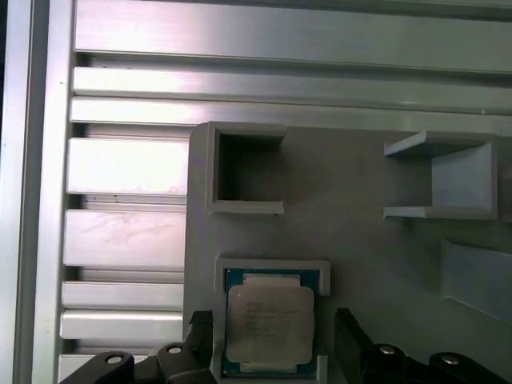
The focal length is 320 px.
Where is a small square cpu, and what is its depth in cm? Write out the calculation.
Position in the image: (267, 296)
Opposite edges: (217, 318), (314, 322)
Size in the image = √((314 - 217)² + (322 - 318)²) = 97 px
True size ≈ 4.8 cm
Depth = focal length × true size / size in the image = 320 × 4.8 / 97 = 15.8 cm
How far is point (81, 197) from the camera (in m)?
0.178
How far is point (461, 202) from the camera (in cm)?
15.3
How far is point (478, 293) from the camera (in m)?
0.151
